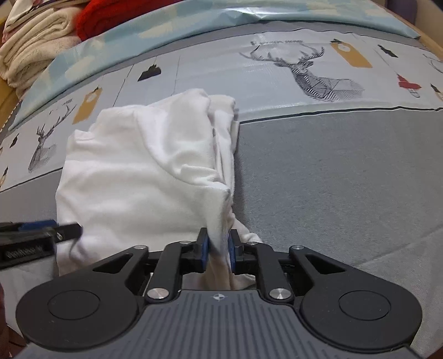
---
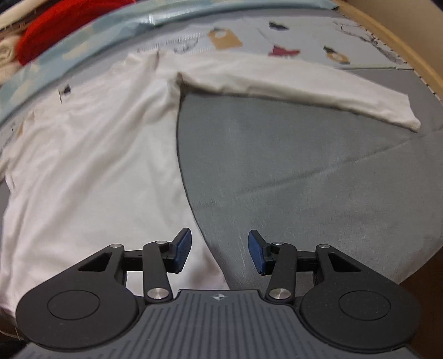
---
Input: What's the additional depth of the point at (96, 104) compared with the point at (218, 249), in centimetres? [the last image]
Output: 14.3
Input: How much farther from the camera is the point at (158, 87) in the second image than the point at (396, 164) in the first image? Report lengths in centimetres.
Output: 11.4
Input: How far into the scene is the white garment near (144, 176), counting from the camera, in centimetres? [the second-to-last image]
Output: 16.9
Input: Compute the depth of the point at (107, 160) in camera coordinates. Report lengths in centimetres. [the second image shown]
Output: 27.1
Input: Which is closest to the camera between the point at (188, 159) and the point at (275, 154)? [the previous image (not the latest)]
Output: point at (188, 159)
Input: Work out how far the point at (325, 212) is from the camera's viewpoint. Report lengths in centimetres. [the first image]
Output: 19.4
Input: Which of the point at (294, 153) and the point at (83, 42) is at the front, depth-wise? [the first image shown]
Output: point at (294, 153)
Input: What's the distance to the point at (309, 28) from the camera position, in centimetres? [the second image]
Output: 40.2
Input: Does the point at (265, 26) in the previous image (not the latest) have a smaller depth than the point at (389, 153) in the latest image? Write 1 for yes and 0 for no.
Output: 0
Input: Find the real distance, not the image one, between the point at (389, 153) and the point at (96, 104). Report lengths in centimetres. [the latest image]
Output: 52.3
